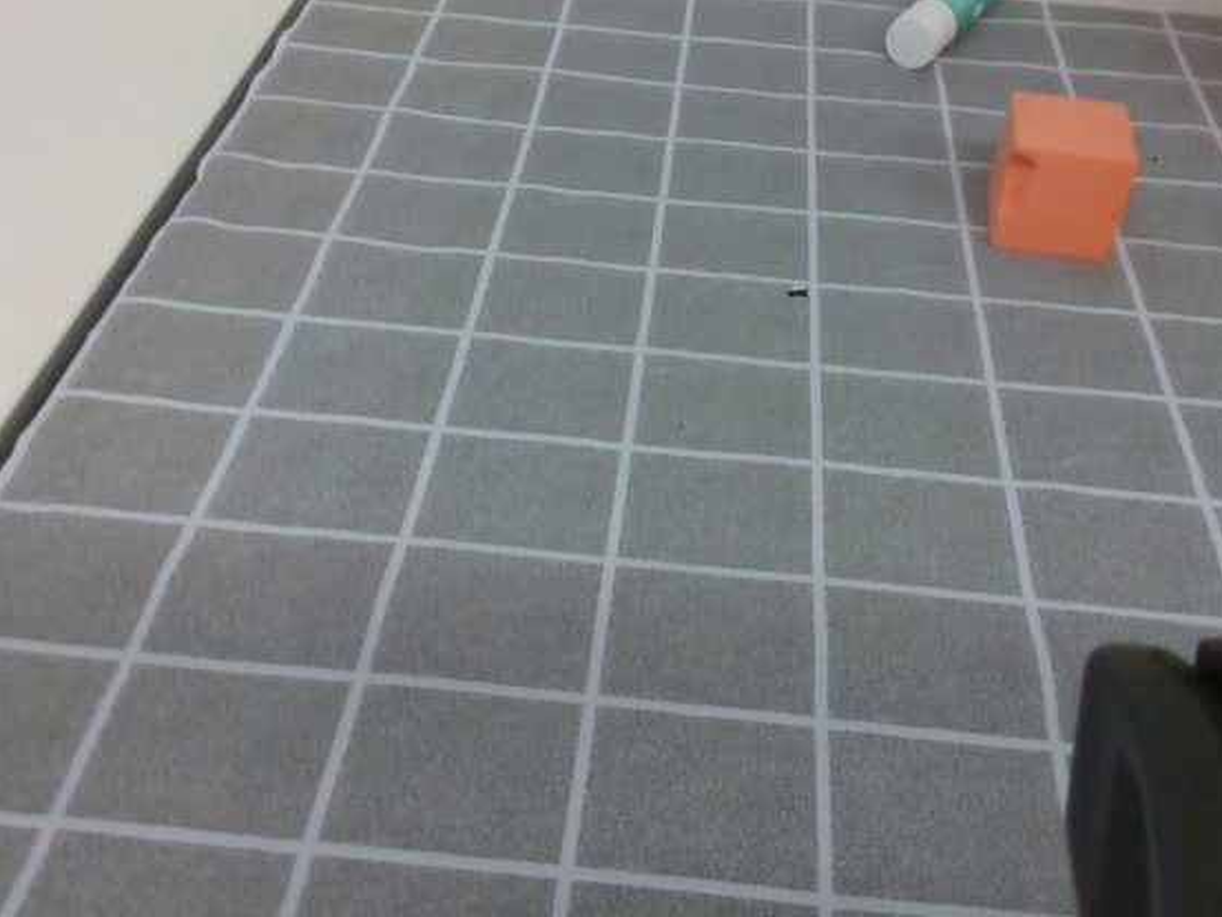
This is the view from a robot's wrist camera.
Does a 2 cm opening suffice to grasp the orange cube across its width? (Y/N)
N

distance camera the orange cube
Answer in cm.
41.4

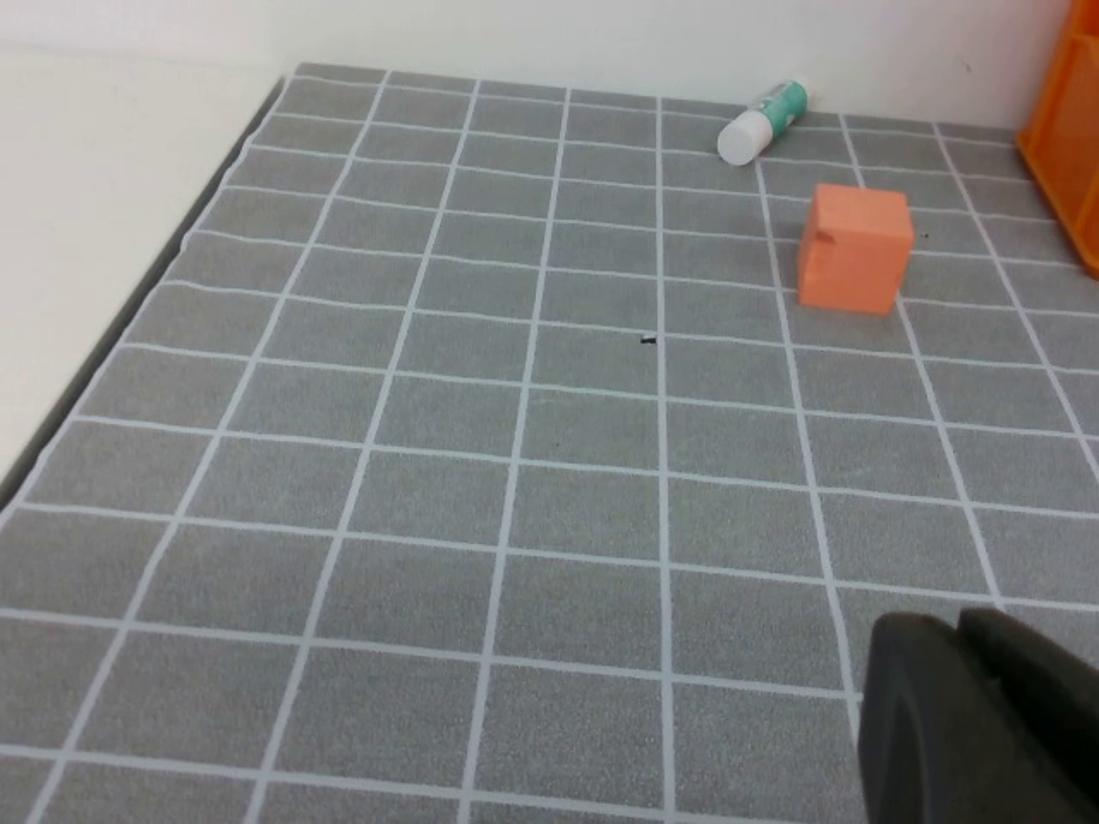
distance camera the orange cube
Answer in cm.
40.9

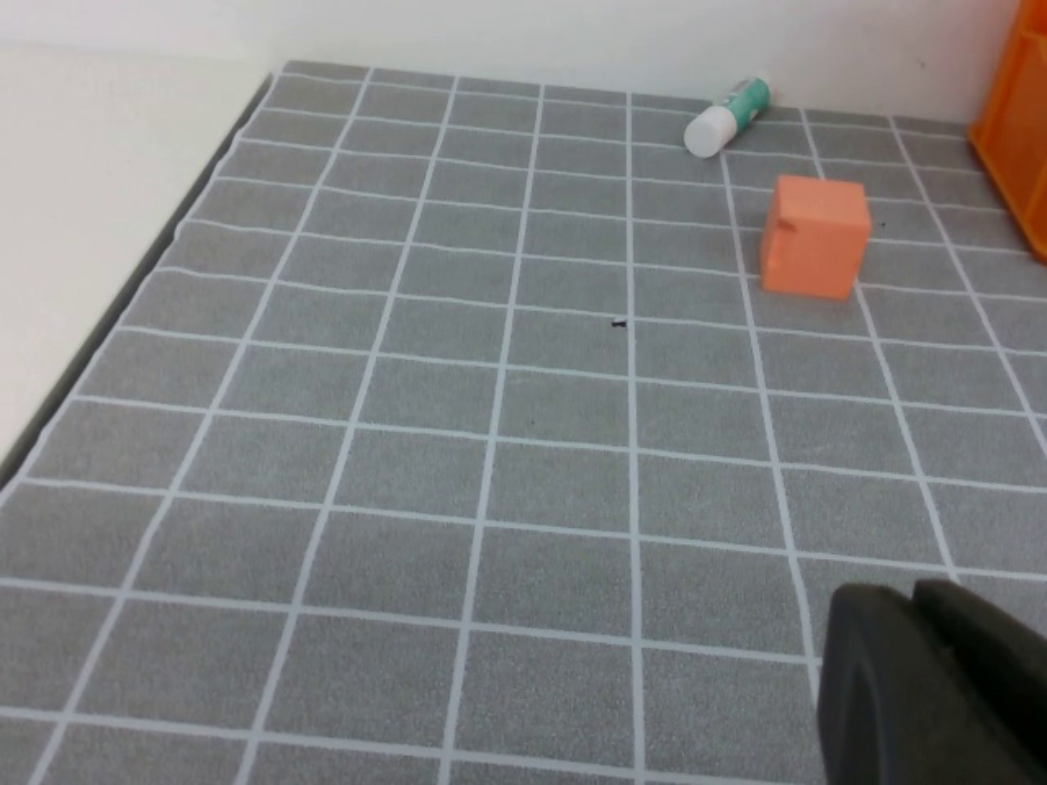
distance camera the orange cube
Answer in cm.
40.9

